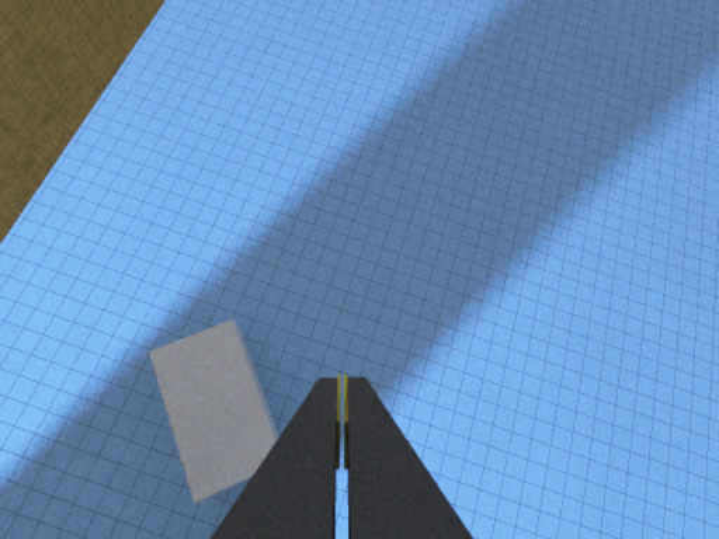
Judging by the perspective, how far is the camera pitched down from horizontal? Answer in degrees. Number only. 71
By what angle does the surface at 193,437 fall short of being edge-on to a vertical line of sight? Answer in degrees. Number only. 90
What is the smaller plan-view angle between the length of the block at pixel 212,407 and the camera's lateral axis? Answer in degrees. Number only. 66
